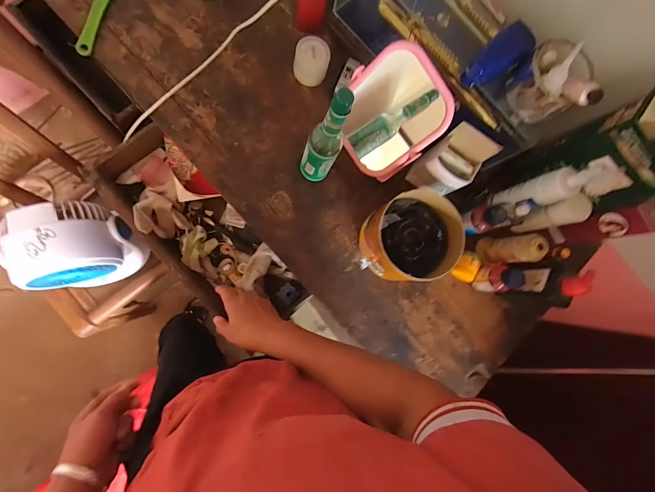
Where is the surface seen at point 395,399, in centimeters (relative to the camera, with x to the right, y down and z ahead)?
(7.3, 16.4, 34.7)

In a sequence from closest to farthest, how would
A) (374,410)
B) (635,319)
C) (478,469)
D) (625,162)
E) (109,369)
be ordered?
(478,469), (374,410), (625,162), (635,319), (109,369)

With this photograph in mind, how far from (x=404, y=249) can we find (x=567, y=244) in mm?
354

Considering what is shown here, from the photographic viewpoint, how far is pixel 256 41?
1.891ft

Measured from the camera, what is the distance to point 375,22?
1.866ft

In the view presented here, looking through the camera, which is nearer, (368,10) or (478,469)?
(478,469)

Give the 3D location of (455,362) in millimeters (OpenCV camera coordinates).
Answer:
(233, 212, 591)

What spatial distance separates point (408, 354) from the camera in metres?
0.58

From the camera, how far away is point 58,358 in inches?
49.99

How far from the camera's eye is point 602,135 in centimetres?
44.4

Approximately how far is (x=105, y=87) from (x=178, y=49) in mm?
298

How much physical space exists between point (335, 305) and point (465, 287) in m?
0.25

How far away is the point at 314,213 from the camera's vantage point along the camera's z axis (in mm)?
566

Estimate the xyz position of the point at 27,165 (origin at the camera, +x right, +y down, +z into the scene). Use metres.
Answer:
(-0.650, -0.174, 0.702)

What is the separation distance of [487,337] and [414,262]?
220 mm

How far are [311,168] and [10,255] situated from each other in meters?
0.61

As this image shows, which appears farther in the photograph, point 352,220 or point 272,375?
point 352,220

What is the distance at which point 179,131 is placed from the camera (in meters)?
0.55

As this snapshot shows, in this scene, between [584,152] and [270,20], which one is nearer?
[584,152]

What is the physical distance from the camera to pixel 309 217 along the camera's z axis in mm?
564

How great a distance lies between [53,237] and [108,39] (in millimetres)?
374

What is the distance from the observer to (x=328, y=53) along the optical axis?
54.5 cm

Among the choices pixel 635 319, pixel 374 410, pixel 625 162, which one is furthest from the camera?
pixel 635 319
